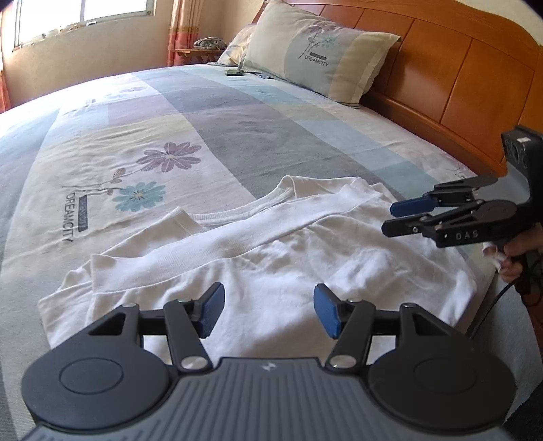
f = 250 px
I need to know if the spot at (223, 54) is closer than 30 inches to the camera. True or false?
false

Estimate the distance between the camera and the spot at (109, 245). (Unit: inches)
about 9.0 inches

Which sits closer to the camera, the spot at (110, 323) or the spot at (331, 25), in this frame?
the spot at (110, 323)

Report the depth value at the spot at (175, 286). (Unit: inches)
about 8.1 inches

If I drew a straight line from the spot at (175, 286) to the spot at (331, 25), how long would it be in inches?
about 42.0 inches

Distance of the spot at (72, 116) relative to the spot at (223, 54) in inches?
about 47.4 inches

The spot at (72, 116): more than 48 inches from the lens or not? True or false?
false

